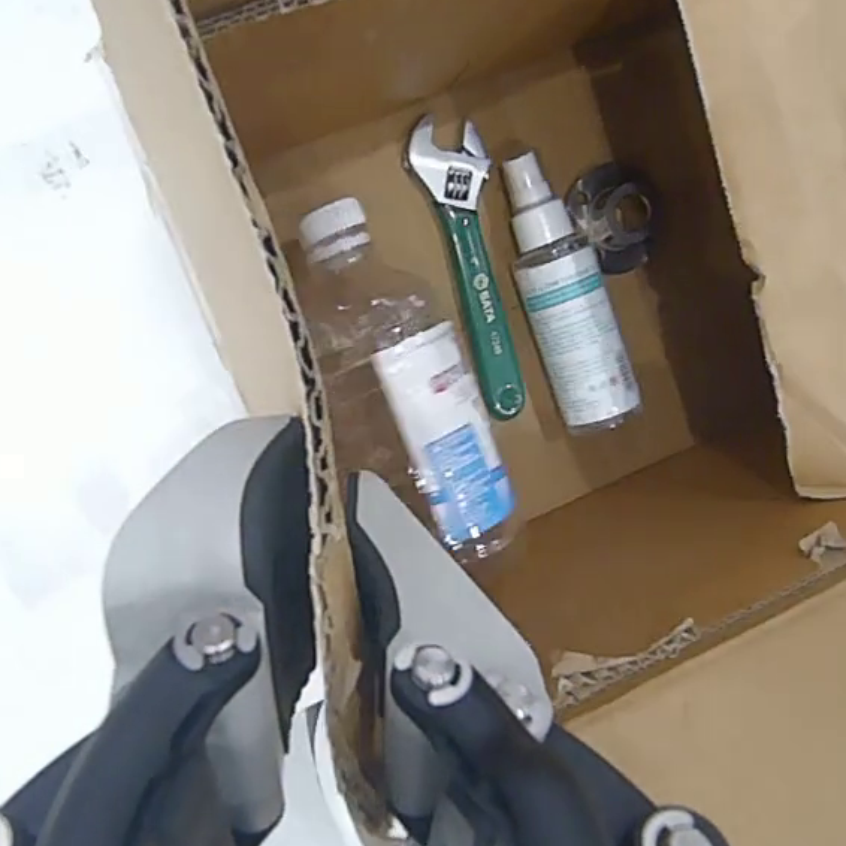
Input: What's the span of the spray bottle along its longest direction? Tell me briefly.
Output: 5.3 in.
Input: Any idea how wide the spray bottle is? Answer in a sentence.
Output: It measures about 1.5 in.
Input: How far do you reckon the spray bottle @ (571, 308) is from the green wrench @ (470, 262)? Tell me briefly.
Output: Somewhere around 2.0 in.
